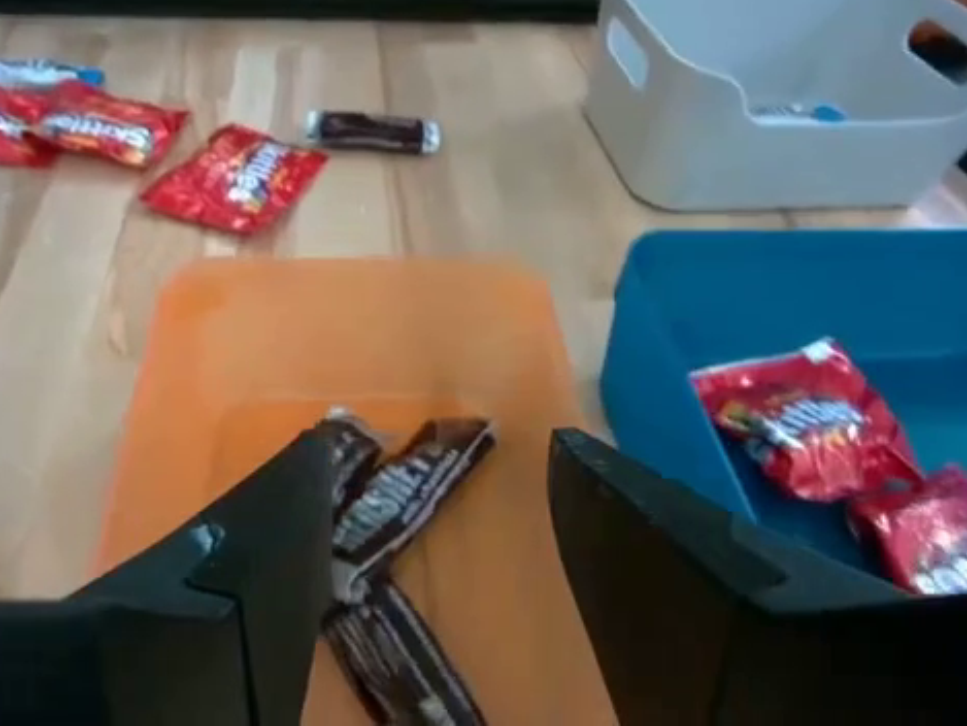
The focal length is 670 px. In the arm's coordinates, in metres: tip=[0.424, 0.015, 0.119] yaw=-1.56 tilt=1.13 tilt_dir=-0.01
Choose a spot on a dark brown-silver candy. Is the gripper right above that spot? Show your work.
Dark brown-silver candy: at (413, 694)
Where the gripper would land: (423, 688)
Error right in the picture ≈ -0.002 m
Error up in the picture ≈ -0.002 m
Picture right, in the arm's axes = (cos(yaw), sin(yaw)) = (cos(-1.56), sin(-1.56)) = (0.011, -1.000)
Picture up, in the arm's axes = (-sin(yaw), cos(yaw)) = (1.000, 0.011)
Move = error right × picture right + error up × picture up = -0.002 × (0.011, -1.000) + (-0.002) × (1.000, 0.011) = (-0.002, 0.002) m
Goal = tip + move = (0.424, 0.015) + (-0.002, 0.002) = (0.422, 0.017) m
Distance to move = √((-0.002)² + 0.002²) = 0.003 m
Lined up (within 0.02 m)? 0.003 < 0.02, so yes
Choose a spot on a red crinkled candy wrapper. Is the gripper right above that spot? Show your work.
Red crinkled candy wrapper: at (794, 403)
Where the gripper would land: (423, 688)
Error right in the picture ≈ 0.146 m
Error up in the picture ≈ 0.101 m
Picture right, in the arm's axes = (cos(yaw), sin(yaw)) = (cos(-1.56), sin(-1.56)) = (0.011, -1.000)
Picture up, in the arm's axes = (-sin(yaw), cos(yaw)) = (1.000, 0.011)
Move = error right × picture right + error up × picture up = 0.146 × (0.011, -1.000) + 0.101 × (1.000, 0.011) = (0.103, -0.145) m
Goal = tip + move = (0.424, 0.015) + (0.103, -0.145) = (0.527, -0.130) m
Distance to move = √(0.103² + (-0.145)²) = 0.178 m
Lined up (within 0.02 m)? 0.178 ≥ 0.02, so no
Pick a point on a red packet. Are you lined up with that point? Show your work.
Red packet: at (97, 124)
Where the gripper would land: (423, 688)
Error right in the picture ≈ -0.173 m
Error up in the picture ≈ 0.285 m
Picture right, in the arm's axes = (cos(yaw), sin(yaw)) = (cos(-1.56), sin(-1.56)) = (0.011, -1.000)
Picture up, in the arm's axes = (-sin(yaw), cos(yaw)) = (1.000, 0.011)
Move = error right × picture right + error up × picture up = -0.173 × (0.011, -1.000) + 0.285 × (1.000, 0.011) = (0.283, 0.176) m
Goal = tip + move = (0.424, 0.015) + (0.283, 0.176) = (0.707, 0.191) m
Distance to move = √(0.283² + 0.176²) = 0.333 m
Lined up (within 0.02 m)? 0.333 ≥ 0.02, so no
